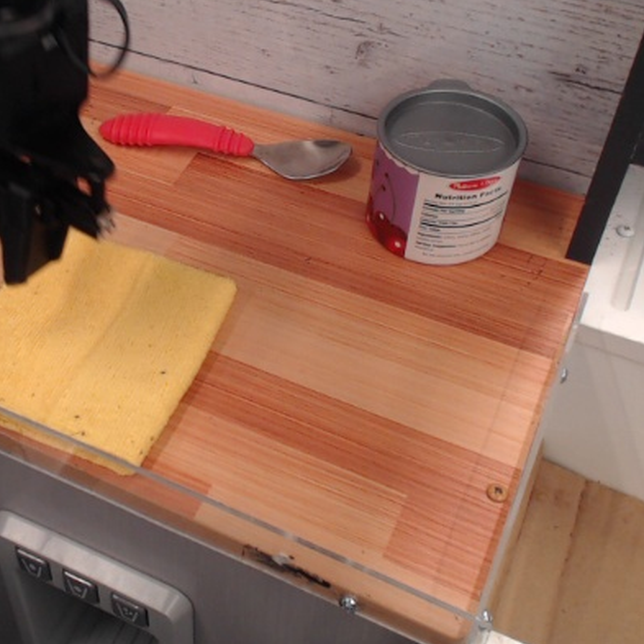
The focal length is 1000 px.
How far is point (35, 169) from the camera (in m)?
0.358
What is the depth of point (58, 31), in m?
0.348
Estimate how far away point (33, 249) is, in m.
0.374
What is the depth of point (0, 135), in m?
0.350
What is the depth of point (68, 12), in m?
0.348
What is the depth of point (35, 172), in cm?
35.9
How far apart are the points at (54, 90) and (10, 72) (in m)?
0.027
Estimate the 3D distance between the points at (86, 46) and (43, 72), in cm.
2.3
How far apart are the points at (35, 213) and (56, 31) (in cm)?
6.5
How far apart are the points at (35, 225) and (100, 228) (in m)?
0.025
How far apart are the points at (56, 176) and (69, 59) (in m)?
0.042
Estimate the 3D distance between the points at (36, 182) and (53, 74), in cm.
3.9
